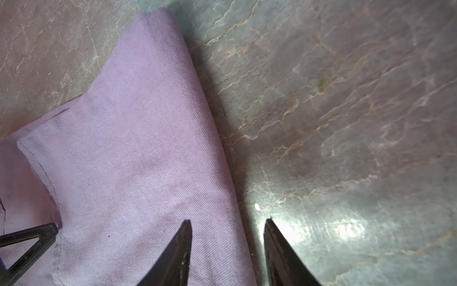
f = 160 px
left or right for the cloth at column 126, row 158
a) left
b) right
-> a
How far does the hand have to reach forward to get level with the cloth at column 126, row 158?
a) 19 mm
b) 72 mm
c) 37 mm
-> b
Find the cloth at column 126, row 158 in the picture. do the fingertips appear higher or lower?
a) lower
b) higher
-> a
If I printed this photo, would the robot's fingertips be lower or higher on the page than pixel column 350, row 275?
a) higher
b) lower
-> a
